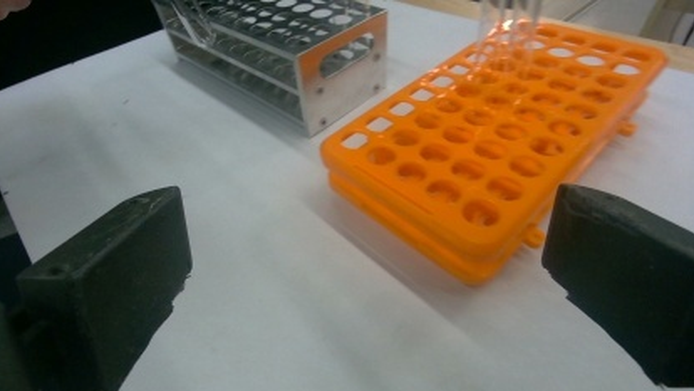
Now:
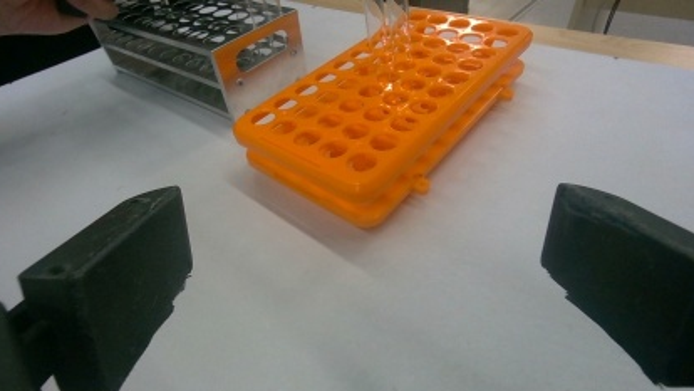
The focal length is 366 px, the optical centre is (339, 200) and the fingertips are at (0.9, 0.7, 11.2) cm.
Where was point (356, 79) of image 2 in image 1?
[458, 100]
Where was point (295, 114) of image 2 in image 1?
[392, 140]
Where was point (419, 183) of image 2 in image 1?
[533, 234]
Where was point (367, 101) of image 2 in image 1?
[477, 131]
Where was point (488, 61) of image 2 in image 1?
[619, 92]
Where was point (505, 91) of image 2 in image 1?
[626, 125]
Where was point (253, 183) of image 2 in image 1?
[333, 208]
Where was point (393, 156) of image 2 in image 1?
[518, 209]
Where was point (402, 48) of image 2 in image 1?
[509, 65]
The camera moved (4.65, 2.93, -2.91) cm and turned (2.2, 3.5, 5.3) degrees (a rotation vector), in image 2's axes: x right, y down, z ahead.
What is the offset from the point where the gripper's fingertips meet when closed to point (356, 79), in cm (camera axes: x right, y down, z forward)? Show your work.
Same point in image 1: (458, 100)
Lens distortion: small
With the camera's turn undone = (458, 100) rotated by (-2.2, -3.5, -5.3) degrees = (424, 107)
Shift in x = 424 − 356 = 68 px
Pixels from centre = 424 − 339 = 85 px
Depth = (focal length × move right − pixels from centre × move ahead) ÷ shift = (366 × 4.65 − 85 × (-2.91)) ÷ 68 = (1701.9 − (-247.35)) ÷ 68 = 1949.25 ÷ 68 = 28.7 cm
Right of the camera = (x − centre x) × depth ÷ focal length = (356 − 339) × 28.7 ÷ 366 = 1.3 cm
Down from the camera = (y − centre y) × depth ÷ focal length = (79 − 200) × 28.7 ÷ 366 = -9.5 cm
From the fingertips = (right, down, depth) − fingertips = (1.3, -9.5, 28.7) − (0.9, 0.7, 11.2) = (0.4, -10.2, 17.5) cm
Between the fingers? no
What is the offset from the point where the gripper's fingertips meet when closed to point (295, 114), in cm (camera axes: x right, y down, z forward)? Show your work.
Same point in image 1: (392, 140)
Lens distortion: small
With the camera's turn undone = (392, 140) rotated by (-2.2, -3.5, -5.3) degrees = (364, 151)
Shift in x = 364 − 295 = 69 px
Pixels from centre = 364 − 339 = 25 px
Depth = (focal length × move right − pixels from centre × move ahead) ÷ shift = (366 × 4.65 − 25 × (-2.91)) ÷ 69 = (1701.9 − (-72.75)) ÷ 69 = 1774.65 ÷ 69 = 25.7 cm
Right of the camera = (x − centre x) × depth ÷ focal length = (295 − 339) × 25.7 ÷ 366 = -3.1 cm
Down from the camera = (y − centre y) × depth ÷ focal length = (114 − 200) × 25.7 ÷ 366 = -6.0 cm
From the fingertips = (right, down, depth) − fingertips = (-3.1, -6.0, 25.7) − (0.9, 0.7, 11.2) = (-4.0, -6.7, 14.5) cm
Between the fingers? no
